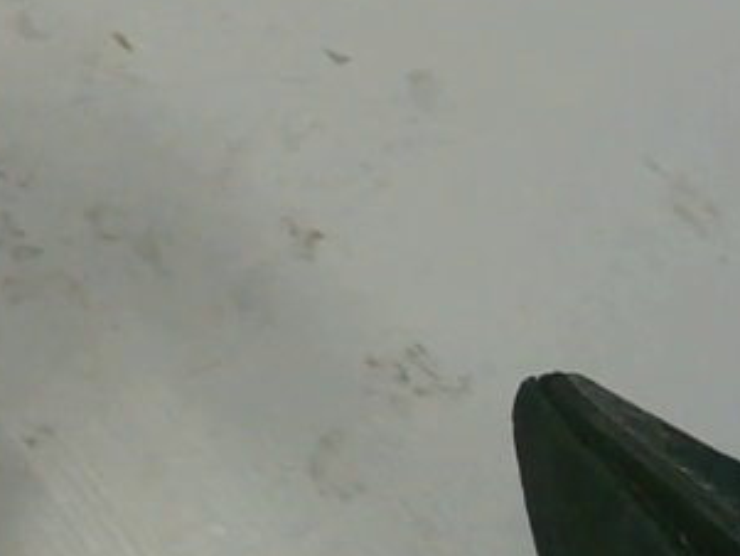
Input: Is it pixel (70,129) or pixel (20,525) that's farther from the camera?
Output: Pixel (70,129).
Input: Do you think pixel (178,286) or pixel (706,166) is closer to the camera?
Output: Pixel (178,286).
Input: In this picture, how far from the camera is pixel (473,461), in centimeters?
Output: 37.7 centimeters.
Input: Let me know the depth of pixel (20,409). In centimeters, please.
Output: 35.9 centimeters.
